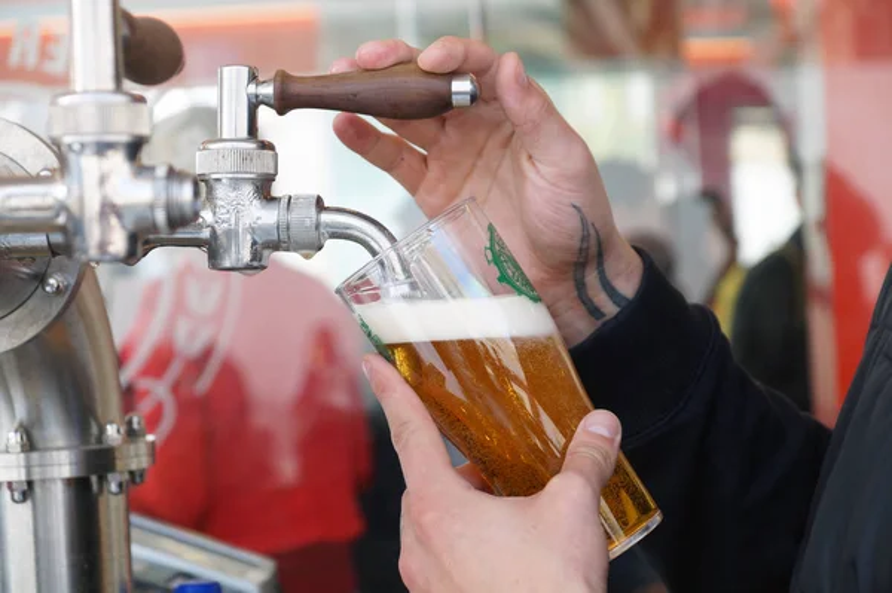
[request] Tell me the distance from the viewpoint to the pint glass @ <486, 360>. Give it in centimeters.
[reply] 69.4
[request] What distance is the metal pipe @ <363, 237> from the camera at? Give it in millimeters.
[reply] 702
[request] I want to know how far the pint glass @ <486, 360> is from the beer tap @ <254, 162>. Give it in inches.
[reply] 4.7
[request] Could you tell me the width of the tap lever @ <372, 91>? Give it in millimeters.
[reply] 19
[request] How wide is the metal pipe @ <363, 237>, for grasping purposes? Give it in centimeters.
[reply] 1.2
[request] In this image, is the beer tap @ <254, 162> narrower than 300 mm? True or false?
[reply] True.
